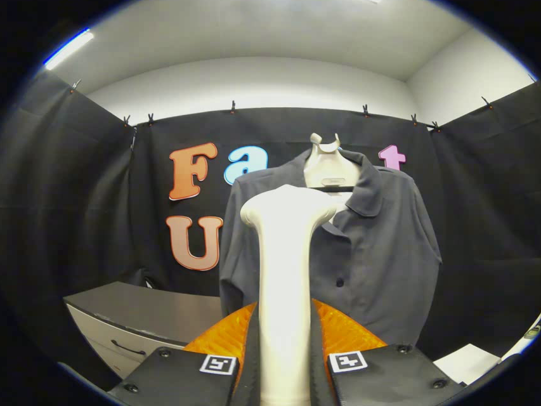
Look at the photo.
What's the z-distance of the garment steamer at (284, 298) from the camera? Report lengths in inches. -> 4.4
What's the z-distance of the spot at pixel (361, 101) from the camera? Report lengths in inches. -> 54.4
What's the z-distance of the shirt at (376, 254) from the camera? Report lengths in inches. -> 13.4
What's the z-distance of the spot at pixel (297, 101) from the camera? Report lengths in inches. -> 52.2
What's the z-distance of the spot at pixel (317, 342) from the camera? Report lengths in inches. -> 2.9
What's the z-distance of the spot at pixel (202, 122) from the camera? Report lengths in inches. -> 46.3
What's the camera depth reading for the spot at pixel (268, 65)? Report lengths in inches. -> 56.1
